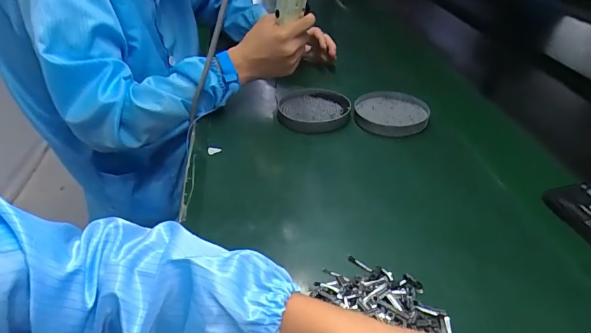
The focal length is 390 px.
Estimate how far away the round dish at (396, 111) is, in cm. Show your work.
Edge pixels: (354, 111), (430, 116)
True span ≈ 12.1 cm
Span in pixels = sqrt((430 - 354)^2 + (116 - 111)^2) = 76 px
Distance = focal length * true span / span in pixels = 390 * 12.1 / 76 = 62.1 cm
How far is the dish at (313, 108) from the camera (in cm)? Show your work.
Edge pixels: (276, 112), (351, 109)
True span ≈ 12.2 cm
Span in pixels = sqrt((351 - 276)^2 + (112 - 109)^2) = 75 px
Distance = focal length * true span / span in pixels = 390 * 12.2 / 75 = 63.4 cm
